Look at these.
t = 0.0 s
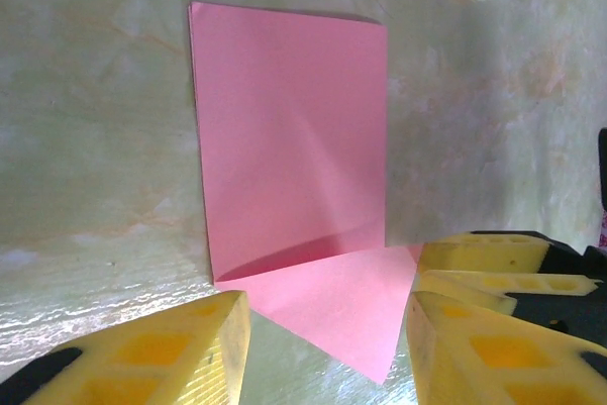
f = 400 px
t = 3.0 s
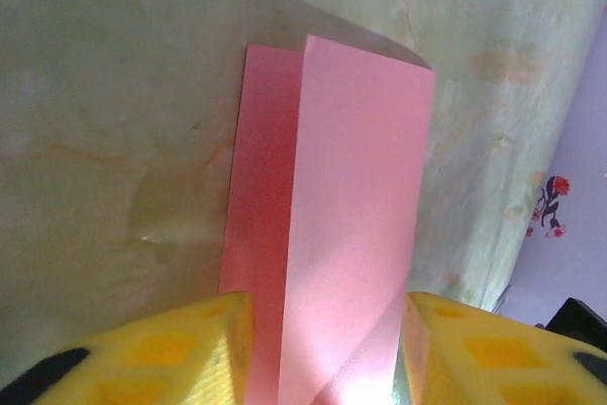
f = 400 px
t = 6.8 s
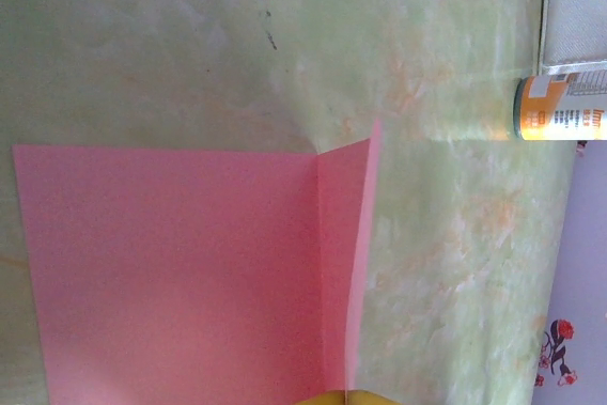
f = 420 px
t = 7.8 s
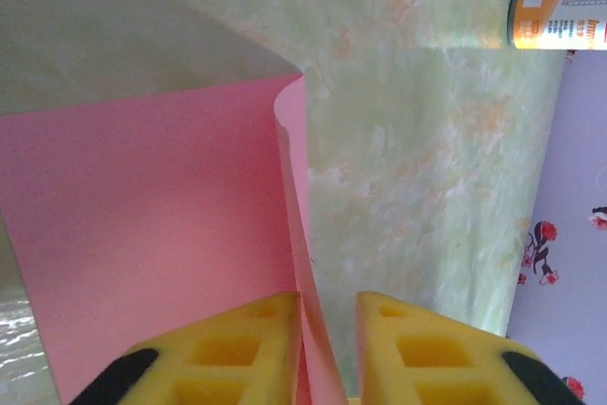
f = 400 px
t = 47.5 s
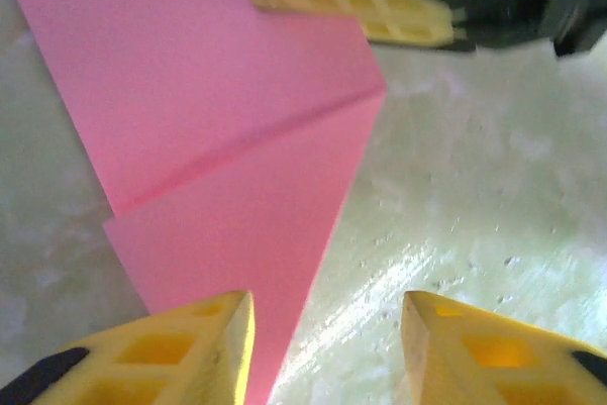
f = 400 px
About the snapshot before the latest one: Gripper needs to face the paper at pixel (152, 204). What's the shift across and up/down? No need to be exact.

5 cm left / 1 cm up

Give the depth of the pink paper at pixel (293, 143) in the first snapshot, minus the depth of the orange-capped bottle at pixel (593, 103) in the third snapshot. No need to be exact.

-15 cm

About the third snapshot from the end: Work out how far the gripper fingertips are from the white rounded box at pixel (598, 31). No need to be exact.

40 cm

